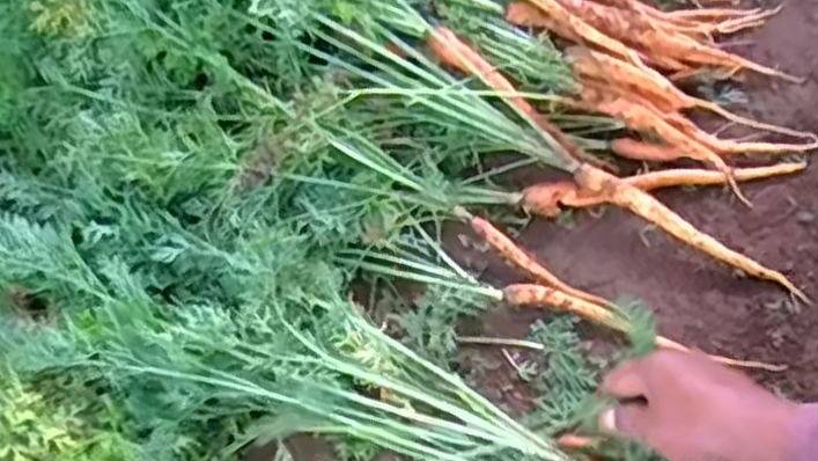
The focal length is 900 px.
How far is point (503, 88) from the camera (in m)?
0.74
